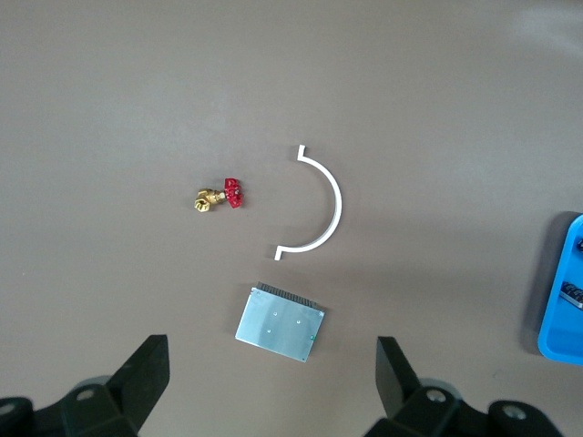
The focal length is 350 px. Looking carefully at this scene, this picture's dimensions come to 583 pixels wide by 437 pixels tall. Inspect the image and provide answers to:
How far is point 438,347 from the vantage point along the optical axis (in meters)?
0.641

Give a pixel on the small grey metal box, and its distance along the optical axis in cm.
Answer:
(279,323), 60.3 cm

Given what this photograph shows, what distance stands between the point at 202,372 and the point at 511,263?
0.594 m

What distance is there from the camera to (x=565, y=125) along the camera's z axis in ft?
1.922

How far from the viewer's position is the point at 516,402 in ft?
0.328

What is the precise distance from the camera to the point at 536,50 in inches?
22.48

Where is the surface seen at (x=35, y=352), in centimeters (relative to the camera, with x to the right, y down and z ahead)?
(-48.7, 24.5, 65.7)

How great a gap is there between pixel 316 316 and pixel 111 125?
47.9 cm

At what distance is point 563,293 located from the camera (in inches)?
23.89

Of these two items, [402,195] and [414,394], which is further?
[402,195]

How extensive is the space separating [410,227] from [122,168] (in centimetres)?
51.1

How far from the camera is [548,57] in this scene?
572 millimetres

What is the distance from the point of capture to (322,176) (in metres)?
0.605

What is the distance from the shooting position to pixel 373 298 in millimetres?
631

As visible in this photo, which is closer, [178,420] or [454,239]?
[454,239]

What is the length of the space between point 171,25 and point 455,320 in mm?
704

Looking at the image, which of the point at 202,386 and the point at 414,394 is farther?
the point at 202,386

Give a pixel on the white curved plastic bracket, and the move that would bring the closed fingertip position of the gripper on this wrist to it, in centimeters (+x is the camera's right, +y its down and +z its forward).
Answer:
[338,203], offset (8.4, -9.4, 42.7)

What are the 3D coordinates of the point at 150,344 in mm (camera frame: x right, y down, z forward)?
(-56, 48, 138)
